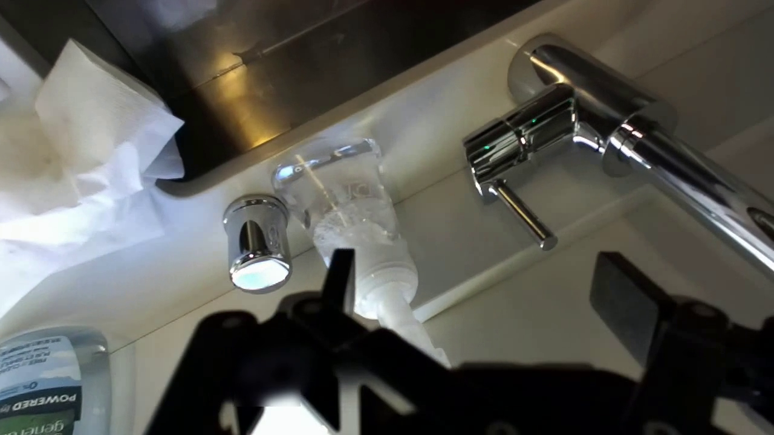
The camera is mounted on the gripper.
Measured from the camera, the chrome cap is thirty centimetres away.
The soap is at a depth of twenty-eight centimetres.
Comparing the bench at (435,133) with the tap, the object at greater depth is the bench.
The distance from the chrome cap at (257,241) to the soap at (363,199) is eight centimetres.
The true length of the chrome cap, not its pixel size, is seven centimetres.
